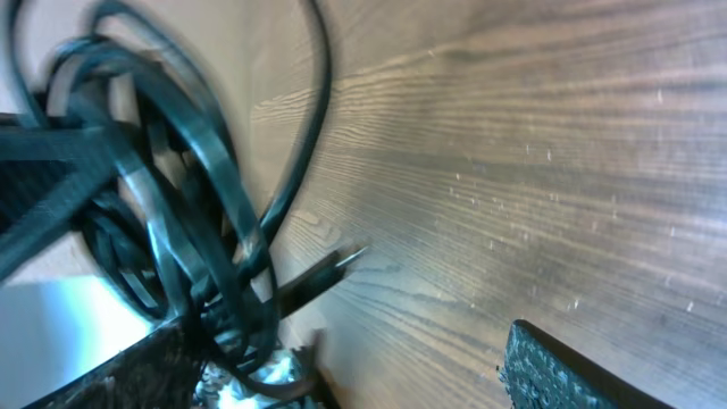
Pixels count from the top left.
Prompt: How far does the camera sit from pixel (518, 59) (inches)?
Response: 7.4

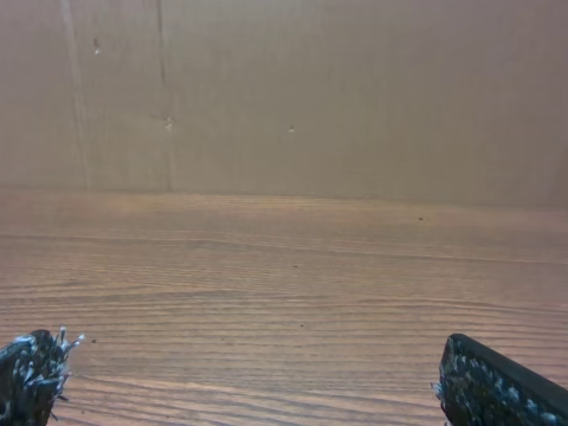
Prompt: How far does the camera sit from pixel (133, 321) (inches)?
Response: 13.9

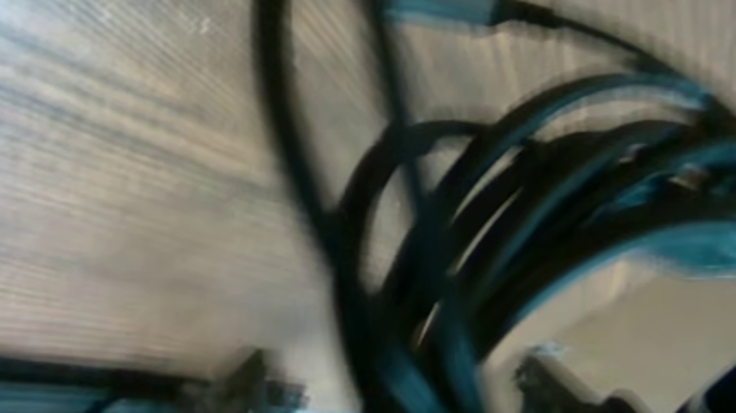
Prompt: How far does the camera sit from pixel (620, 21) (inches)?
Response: 11.8

